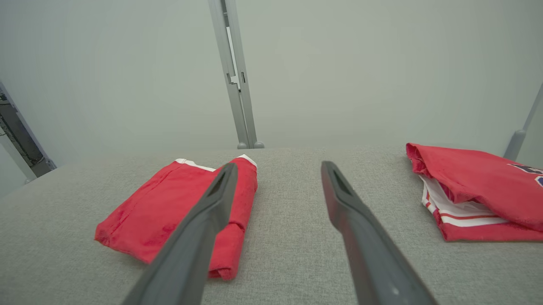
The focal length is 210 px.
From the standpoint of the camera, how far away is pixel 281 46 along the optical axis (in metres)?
0.65

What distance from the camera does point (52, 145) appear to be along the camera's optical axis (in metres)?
0.94

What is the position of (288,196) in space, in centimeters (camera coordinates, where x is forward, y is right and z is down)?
(30.9, 2.6, 6.7)

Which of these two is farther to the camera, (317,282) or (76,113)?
(76,113)

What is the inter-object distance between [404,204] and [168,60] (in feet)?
2.57

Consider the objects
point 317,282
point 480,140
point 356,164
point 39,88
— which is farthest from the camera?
point 39,88

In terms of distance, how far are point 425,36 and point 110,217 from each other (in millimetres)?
830

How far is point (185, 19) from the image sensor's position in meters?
0.65

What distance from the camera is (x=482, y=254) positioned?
20.3 centimetres

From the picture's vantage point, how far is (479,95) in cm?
64.2

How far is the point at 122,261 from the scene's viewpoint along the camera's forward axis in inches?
9.62

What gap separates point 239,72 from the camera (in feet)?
2.32

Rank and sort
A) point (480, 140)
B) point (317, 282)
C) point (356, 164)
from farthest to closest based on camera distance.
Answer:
point (480, 140), point (356, 164), point (317, 282)

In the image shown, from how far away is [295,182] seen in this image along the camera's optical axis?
33.7cm

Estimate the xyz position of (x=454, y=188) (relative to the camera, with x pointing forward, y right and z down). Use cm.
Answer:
(22.6, 20.3, 4.1)

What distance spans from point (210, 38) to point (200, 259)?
739mm

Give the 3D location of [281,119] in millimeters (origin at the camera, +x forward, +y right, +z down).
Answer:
(760, 41, -117)

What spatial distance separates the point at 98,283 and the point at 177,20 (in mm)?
712

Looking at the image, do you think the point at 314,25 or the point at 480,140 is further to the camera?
the point at 480,140

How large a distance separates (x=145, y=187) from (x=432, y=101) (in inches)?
32.34

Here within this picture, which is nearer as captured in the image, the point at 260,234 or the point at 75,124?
the point at 260,234

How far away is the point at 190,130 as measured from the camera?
0.83 m

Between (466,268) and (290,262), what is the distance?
171 mm
